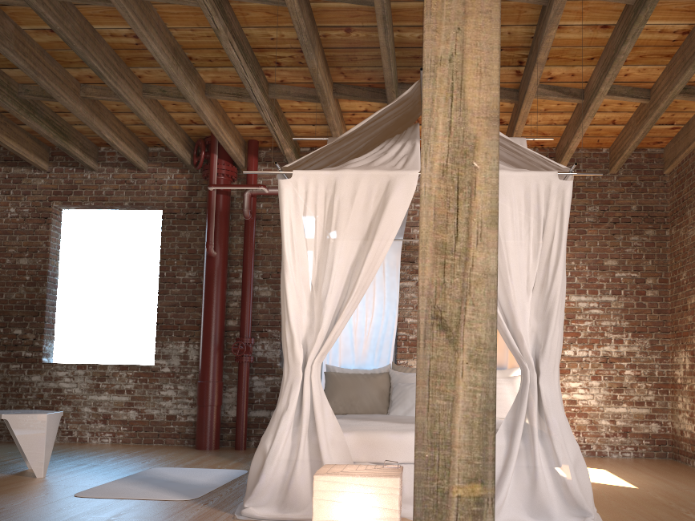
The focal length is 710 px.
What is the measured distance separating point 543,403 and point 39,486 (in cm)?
356

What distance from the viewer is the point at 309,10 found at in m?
5.30

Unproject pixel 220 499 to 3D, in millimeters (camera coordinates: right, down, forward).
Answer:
(-836, 1581, 4627)

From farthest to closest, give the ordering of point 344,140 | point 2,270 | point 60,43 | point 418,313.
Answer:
point 2,270, point 60,43, point 344,140, point 418,313

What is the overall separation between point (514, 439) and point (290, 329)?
1481 millimetres

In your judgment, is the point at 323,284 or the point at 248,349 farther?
the point at 248,349

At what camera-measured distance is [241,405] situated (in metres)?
7.53

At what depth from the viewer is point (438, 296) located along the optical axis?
2.53m

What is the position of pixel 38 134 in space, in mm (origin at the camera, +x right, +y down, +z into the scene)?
(-3402, -1376, 8123)

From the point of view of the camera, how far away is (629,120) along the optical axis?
6983 mm

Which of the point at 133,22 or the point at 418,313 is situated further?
the point at 133,22

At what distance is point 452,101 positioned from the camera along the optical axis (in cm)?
264

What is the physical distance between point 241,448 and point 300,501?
357cm

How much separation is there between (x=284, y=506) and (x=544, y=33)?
362 centimetres

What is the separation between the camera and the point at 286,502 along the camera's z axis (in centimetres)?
404

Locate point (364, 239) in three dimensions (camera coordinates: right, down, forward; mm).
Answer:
(105, -129, 4376)

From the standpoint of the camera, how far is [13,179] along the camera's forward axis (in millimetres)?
8505

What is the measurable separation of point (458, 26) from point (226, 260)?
18.1ft

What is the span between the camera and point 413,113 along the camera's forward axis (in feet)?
16.2

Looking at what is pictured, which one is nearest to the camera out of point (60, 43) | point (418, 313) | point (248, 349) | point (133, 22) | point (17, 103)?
point (418, 313)

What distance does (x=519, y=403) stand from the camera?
412 centimetres

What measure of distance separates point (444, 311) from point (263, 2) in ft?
11.1

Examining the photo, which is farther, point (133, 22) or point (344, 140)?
point (133, 22)
